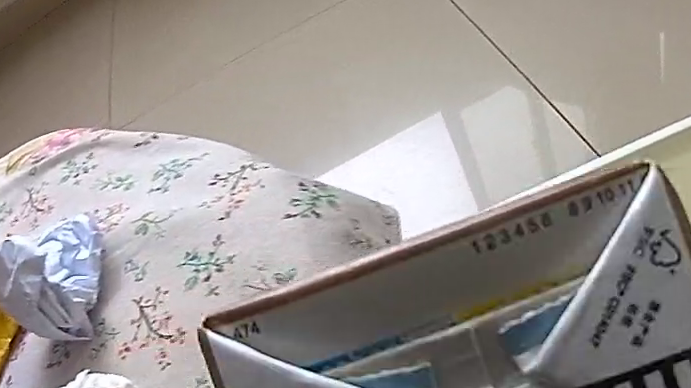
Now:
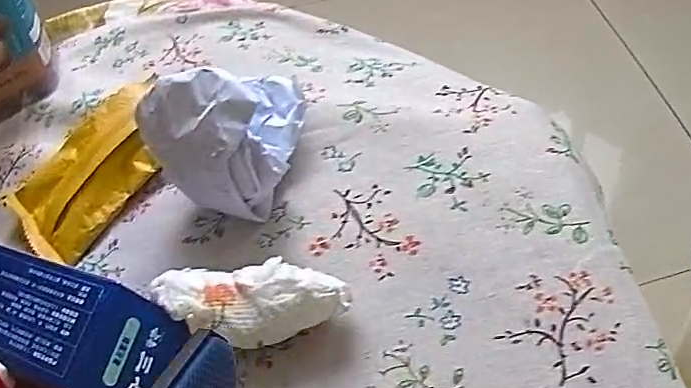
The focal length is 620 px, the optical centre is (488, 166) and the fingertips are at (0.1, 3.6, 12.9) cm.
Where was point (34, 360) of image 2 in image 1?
out of view
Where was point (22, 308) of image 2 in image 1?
out of view
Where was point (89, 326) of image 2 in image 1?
out of view
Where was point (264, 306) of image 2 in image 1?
out of view
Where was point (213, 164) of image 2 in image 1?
[30, 310]
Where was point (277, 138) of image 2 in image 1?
[85, 268]
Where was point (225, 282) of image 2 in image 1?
out of view
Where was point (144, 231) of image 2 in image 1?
[24, 365]
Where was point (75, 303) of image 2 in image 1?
out of view
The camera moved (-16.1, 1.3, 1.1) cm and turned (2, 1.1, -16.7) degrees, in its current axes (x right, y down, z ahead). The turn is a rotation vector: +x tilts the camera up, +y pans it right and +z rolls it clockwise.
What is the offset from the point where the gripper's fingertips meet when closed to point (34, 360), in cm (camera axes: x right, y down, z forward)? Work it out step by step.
Match in image 1: out of view, so can't triangulate
Depth ≈ 19.7 cm
Right of the camera ≈ -19.0 cm
Down from the camera ≈ 8.1 cm
From the fingertips = (right, down, depth) − fingertips = (-19.0, 8.1, 19.7) − (0.1, 3.6, 12.9) = (-19.1, 4.5, 6.8) cm
Is that point where the fingertips would close? no
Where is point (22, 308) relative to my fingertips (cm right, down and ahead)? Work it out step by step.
Match in image 1: out of view, so can't triangulate
Depth ≈ 21.2 cm
Right of the camera ≈ -20.8 cm
Down from the camera ≈ 6.3 cm
From the fingertips = (right, down, depth) − fingertips = (-20.8, 6.3, 21.2) − (0.1, 3.6, 12.9) = (-20.9, 2.7, 8.3) cm
Is that point where the fingertips would close? no
